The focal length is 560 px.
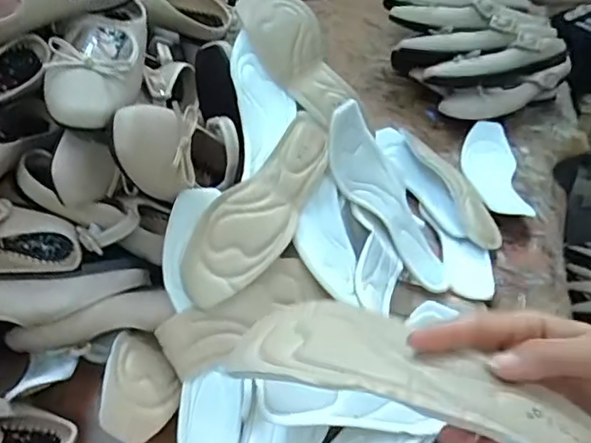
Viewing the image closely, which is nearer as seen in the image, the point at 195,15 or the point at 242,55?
the point at 242,55

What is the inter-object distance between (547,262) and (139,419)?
49.9 cm

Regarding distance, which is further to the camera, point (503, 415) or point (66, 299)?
point (66, 299)

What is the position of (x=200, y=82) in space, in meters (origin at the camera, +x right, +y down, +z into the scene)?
(-0.108, -0.156, 0.623)

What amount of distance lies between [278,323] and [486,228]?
0.429 metres

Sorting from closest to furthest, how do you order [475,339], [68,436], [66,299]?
[475,339]
[68,436]
[66,299]

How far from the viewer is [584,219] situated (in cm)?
162.1

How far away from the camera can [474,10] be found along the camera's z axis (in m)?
0.893

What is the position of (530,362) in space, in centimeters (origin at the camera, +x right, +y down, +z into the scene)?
(11.7, 7.1, 29.2)

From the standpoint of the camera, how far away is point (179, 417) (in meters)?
0.471

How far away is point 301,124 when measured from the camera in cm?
58.3

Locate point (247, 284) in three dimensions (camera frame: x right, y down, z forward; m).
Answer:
(-0.043, 0.055, 0.486)

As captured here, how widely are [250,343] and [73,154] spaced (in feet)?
0.869

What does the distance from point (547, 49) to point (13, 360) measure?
2.756 feet

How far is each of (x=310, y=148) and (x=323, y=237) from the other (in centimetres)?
9.4

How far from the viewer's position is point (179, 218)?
512 millimetres

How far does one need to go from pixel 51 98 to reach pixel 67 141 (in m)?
0.043

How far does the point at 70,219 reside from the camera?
1.721 ft

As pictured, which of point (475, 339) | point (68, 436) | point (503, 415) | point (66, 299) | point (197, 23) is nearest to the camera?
point (503, 415)

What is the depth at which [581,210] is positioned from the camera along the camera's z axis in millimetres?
1620

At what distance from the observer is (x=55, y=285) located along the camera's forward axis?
1.656 ft

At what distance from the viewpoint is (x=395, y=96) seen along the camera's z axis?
0.923 m

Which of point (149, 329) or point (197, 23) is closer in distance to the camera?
point (149, 329)
